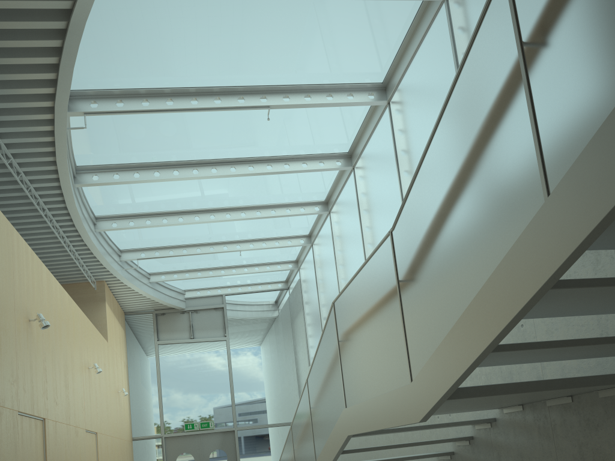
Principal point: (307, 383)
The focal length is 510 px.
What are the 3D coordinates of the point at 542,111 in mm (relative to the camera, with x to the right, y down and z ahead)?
(849, -982, 1843)

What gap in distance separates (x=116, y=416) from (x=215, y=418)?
3.30 m

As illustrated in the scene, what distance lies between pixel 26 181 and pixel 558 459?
733 centimetres

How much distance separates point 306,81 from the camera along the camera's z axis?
262 inches

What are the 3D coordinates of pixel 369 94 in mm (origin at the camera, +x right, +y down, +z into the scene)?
(861, -4037, 7134)

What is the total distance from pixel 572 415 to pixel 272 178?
692cm

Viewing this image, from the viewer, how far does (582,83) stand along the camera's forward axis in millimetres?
1654

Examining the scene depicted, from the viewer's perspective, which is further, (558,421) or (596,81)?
(558,421)

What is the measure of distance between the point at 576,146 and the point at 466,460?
4374mm

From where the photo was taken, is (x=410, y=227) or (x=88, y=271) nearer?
(x=410, y=227)

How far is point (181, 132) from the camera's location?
7.26 metres

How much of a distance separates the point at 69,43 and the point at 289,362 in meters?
10.7

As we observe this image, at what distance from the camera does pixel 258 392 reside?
1469 cm

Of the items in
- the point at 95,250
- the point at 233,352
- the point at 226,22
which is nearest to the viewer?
the point at 226,22

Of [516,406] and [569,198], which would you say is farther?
[516,406]

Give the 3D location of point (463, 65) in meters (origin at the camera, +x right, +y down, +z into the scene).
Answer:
(0.71, -1.44, 2.32)

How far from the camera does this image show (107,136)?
7.07 metres

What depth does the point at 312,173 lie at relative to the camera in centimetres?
911

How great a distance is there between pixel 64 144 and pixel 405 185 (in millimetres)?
4305

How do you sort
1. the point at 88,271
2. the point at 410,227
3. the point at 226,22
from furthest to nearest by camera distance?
the point at 88,271 > the point at 226,22 > the point at 410,227

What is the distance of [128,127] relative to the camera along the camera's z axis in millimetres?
6958

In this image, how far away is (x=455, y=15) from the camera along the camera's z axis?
523 centimetres

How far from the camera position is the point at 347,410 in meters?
4.53
